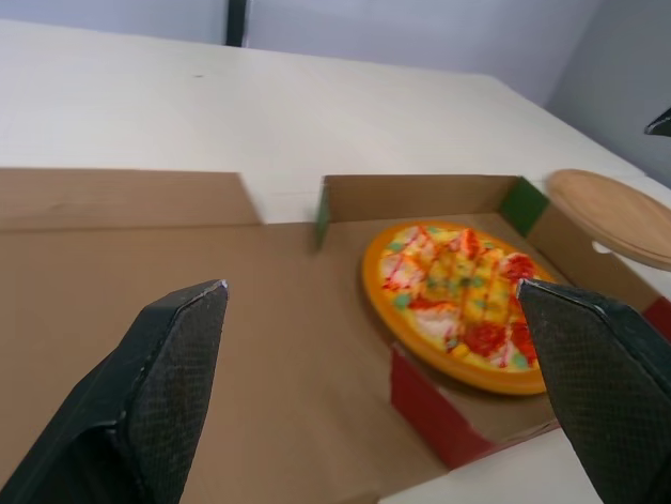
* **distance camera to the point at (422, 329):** 27 centimeters
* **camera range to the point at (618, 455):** 7 centimeters
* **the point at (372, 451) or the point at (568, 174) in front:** The point at (372, 451)
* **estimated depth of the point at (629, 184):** 62 centimeters
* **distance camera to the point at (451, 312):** 28 centimeters
